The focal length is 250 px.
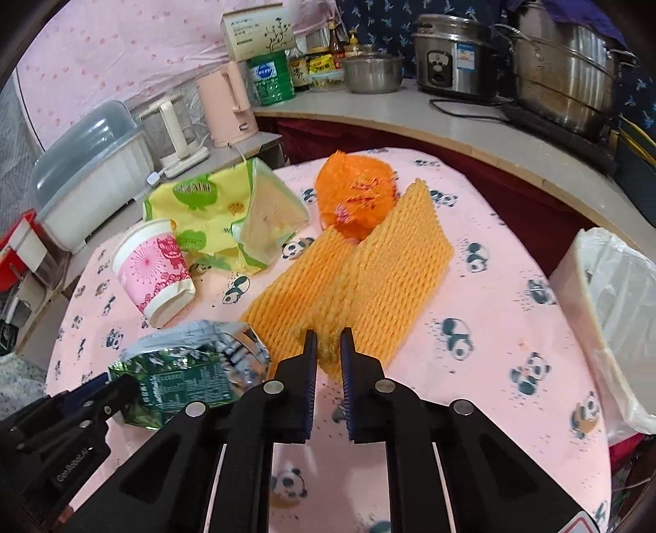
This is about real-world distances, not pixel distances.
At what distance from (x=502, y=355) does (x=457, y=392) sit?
4.4 centimetres

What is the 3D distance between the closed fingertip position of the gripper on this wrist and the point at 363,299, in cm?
2.9

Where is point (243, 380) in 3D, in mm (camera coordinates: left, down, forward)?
(52, 63, 138)

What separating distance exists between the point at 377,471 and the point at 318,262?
14.4cm

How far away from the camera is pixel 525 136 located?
0.32 metres

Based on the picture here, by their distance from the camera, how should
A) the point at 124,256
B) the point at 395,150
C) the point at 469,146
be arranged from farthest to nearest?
1. the point at 395,150
2. the point at 469,146
3. the point at 124,256

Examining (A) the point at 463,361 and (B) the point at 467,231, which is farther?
(B) the point at 467,231

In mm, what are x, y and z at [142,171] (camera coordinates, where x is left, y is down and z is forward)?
(497, -277, 495)

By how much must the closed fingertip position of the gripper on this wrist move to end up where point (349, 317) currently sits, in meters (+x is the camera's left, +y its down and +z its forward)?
(-0.009, -0.015, -0.003)

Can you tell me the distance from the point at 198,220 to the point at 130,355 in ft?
0.51

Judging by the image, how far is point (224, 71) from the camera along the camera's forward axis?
45.7cm

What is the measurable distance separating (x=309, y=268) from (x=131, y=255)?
177 millimetres

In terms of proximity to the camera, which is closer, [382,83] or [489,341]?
[489,341]

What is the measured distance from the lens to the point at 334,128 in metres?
0.52

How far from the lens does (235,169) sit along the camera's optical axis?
0.20 m

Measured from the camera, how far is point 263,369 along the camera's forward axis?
14.2cm

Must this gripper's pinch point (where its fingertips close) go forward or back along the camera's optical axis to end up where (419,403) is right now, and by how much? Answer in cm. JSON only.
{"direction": "back", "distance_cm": 6.2}

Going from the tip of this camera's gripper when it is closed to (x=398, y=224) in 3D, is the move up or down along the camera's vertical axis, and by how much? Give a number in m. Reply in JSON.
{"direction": "up", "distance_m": 0.068}

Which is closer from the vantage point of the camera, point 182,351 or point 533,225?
point 182,351

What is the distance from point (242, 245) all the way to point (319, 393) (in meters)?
0.13

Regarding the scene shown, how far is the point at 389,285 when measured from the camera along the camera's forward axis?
14.6 cm

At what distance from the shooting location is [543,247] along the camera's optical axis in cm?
31.5

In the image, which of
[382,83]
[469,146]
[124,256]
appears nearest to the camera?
[124,256]

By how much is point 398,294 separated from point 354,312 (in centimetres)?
3.7

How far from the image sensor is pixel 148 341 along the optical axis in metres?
0.14

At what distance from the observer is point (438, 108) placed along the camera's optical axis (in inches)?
16.84

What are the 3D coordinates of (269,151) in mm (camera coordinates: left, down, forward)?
(155, -325, 595)
